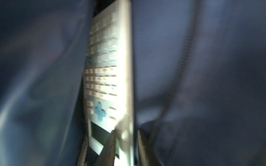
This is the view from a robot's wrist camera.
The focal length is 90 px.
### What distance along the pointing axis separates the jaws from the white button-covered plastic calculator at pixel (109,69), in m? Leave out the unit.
0.038

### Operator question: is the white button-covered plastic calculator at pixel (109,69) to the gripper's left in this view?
yes

